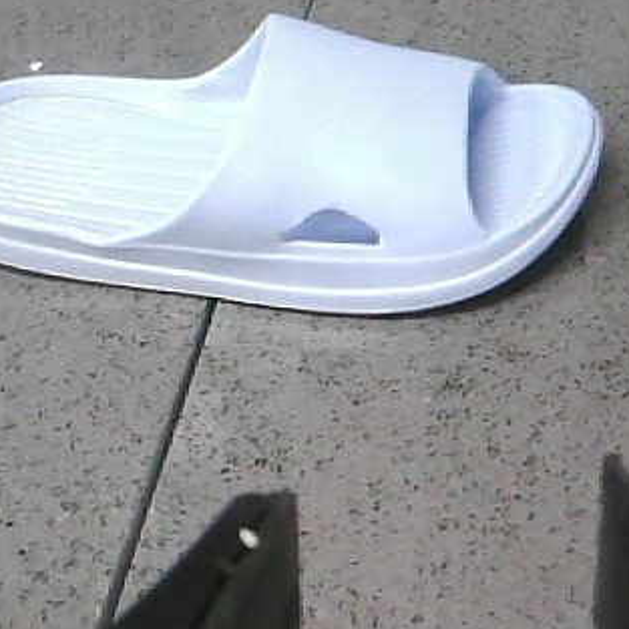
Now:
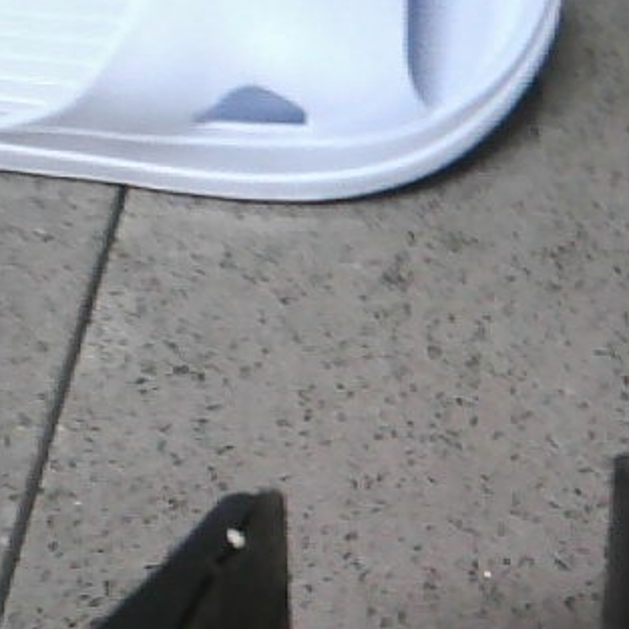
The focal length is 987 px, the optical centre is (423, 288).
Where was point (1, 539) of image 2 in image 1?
[94, 610]
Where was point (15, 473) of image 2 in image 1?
[109, 550]
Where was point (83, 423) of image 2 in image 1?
[172, 507]
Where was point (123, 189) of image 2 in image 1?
[212, 302]
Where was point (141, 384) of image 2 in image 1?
[225, 474]
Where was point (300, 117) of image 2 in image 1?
[373, 238]
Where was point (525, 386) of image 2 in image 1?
[578, 485]
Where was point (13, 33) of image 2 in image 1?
[122, 165]
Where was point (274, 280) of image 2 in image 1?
[346, 384]
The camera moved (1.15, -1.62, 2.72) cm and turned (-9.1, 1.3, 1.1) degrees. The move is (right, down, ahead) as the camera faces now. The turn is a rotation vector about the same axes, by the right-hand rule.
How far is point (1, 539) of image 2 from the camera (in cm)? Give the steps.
Same point in image 1: (94, 610)
Lens distortion: small
Corrected for the turn = (94, 610) rotated by (9.1, -1.3, -1.1) degrees = (87, 452)
Disparity in y = 452 − 539 = -87 px
Pixels from centre = 452 − 288 = 164 px
Depth = (focal length × move down − pixels from centre × move ahead) / disparity = (987 × (-1.62) − 164 × 2.72) / (-87) = (-1598.94 − 446.08) / (-87) = -2045.02 / (-87) = 23.5 cm
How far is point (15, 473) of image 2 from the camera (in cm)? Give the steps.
Same point in image 1: (109, 550)
Lens distortion: small
Corrected for the turn = (109, 550) rotated by (9.1, -1.3, -1.1) degrees = (97, 395)
Disparity in x = 97 − 15 = 82 px
Pixels from centre = 97 − 423 = -326 px
Depth = (focal length × move right − pixels from centre × move ahead) / disparity = (987 × 1.15 − (-326) × 2.72) / 82 = (1135.05 − (-886.72)) / 82 = 2021.77 / 82 = 24.7 cm
